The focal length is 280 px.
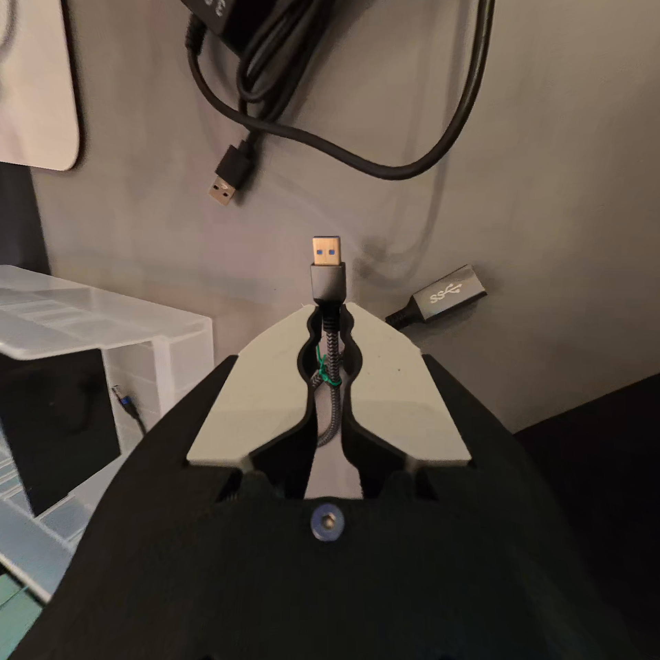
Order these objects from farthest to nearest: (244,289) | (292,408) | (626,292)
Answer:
(244,289), (626,292), (292,408)

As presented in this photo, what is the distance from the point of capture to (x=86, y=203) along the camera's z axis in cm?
21.9

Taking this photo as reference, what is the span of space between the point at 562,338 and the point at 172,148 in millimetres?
242

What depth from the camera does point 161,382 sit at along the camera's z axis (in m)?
0.161

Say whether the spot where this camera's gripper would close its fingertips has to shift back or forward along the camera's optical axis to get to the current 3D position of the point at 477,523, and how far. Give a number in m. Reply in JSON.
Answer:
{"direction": "back", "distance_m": 0.094}

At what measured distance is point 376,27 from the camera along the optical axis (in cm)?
12.0

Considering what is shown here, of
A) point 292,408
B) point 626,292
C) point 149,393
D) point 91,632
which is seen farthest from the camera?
point 149,393

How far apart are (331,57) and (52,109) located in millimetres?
214

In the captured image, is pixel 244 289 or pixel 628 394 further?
pixel 244 289

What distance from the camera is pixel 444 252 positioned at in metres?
0.134

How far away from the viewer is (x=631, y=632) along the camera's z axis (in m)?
0.130

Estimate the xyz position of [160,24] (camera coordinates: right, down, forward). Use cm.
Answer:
(-9.6, -17.2, 15.6)

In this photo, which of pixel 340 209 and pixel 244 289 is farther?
pixel 244 289

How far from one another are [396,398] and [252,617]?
5.3cm

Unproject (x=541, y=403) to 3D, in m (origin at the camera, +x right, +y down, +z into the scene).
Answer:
(0.104, 0.036, 0.136)

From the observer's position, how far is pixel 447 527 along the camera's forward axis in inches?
1.90

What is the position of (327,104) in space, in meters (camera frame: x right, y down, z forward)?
(-0.001, -0.110, 0.135)

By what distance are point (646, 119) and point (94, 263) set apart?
342mm

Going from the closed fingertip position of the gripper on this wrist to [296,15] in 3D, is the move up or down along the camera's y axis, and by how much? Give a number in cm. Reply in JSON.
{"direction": "up", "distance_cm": 12.8}

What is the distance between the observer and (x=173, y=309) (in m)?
0.209

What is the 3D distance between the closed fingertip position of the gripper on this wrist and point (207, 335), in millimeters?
94

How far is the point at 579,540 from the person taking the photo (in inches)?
5.04

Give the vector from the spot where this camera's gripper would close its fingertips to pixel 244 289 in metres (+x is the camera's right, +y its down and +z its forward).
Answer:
(-0.057, -0.016, 0.042)

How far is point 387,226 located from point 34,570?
0.347 meters

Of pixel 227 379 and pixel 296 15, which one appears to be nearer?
pixel 227 379

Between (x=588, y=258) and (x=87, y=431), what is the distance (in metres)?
0.390

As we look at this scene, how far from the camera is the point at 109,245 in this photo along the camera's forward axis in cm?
22.3
